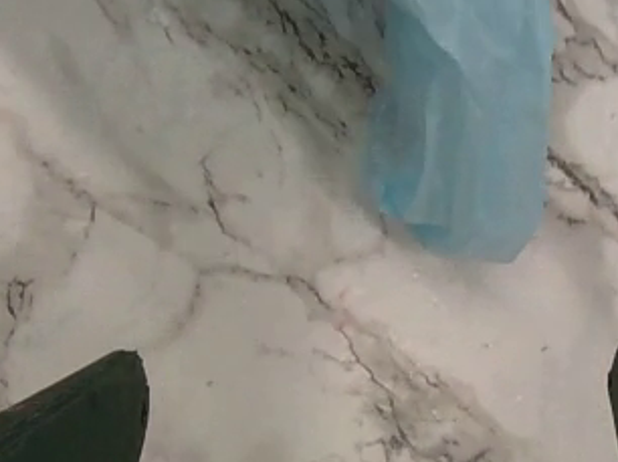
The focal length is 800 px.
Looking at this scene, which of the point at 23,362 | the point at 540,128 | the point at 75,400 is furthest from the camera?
the point at 23,362

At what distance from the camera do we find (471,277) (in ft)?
0.963

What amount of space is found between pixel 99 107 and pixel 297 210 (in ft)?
0.241

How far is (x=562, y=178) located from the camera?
301 millimetres

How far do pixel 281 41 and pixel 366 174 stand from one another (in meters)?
0.055

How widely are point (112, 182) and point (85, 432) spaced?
6.26 inches

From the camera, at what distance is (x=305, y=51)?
0.938ft

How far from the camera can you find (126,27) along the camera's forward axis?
276 mm

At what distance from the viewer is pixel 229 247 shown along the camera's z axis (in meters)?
0.279

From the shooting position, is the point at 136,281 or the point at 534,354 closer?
the point at 136,281

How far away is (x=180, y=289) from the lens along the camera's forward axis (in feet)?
0.905

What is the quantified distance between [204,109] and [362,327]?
94 millimetres

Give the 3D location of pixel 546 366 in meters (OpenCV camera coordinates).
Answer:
(0.092, 0.052, 0.297)

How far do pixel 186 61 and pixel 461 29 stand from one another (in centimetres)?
11.8

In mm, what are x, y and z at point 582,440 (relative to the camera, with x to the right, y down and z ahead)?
(108, 83, 299)

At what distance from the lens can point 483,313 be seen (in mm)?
294

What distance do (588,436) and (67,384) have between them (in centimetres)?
23.3

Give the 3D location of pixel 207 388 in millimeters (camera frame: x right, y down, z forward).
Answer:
(-34, 54, 276)

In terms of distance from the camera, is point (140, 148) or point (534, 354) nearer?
point (140, 148)

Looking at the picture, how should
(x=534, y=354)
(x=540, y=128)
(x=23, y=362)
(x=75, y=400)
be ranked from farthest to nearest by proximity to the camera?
(x=534, y=354) > (x=23, y=362) > (x=540, y=128) > (x=75, y=400)

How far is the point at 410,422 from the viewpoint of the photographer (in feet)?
0.944

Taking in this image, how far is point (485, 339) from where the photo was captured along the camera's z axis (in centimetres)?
29.4

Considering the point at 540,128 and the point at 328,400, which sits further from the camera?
the point at 328,400
